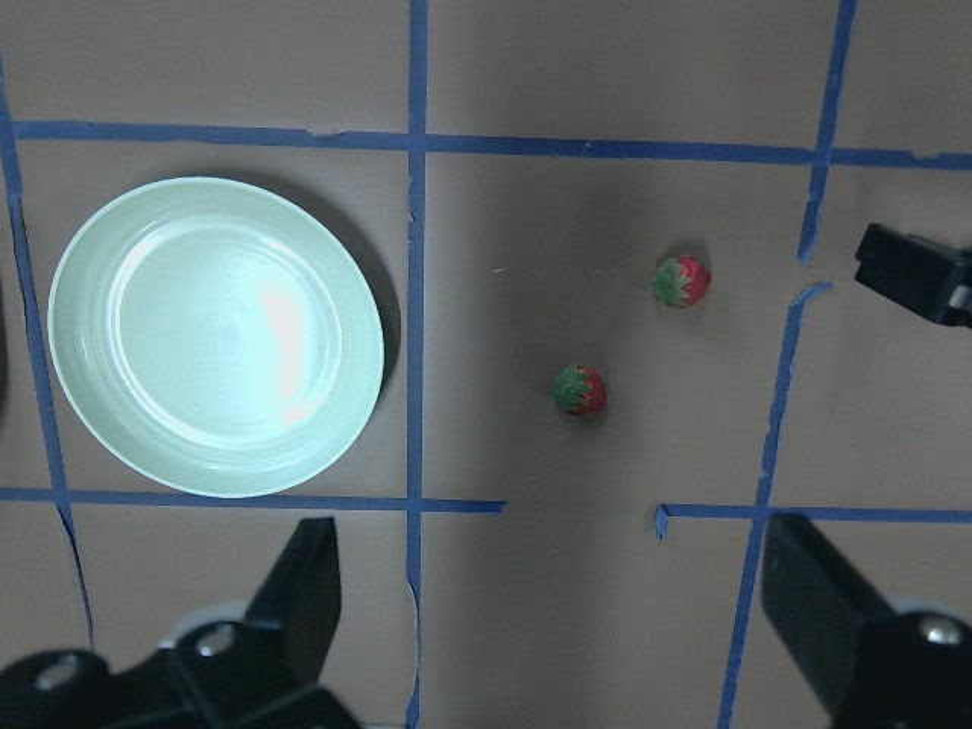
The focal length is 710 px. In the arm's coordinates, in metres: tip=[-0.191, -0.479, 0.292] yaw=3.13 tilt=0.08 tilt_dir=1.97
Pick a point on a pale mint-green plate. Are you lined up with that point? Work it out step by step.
Pale mint-green plate: at (214, 327)
Going straight down, the gripper lands at: (511, 293)
Offset right in the picture ≈ -0.183 m
Offset up in the picture ≈ -0.015 m
Picture right, in the arm's axes = (cos(yaw), sin(yaw)) = (cos(3.13), sin(3.13)) = (-1.000, 0.012)
Picture up, in the arm's axes = (-sin(yaw), cos(yaw)) = (-0.012, -1.000)
Move = offset right × picture right + offset up × picture up = -0.183 × (-1.000, 0.012) + (-0.015) × (-0.012, -1.000) = (0.183, 0.013) m
New position = tip + move = (-0.191, -0.479) + (0.183, 0.013) = (-0.008, -0.466) m
Distance to move = √(0.183² + 0.013²) = 0.183 m
Lined up (within 0.02 m)? 0.183 ≥ 0.02, so no
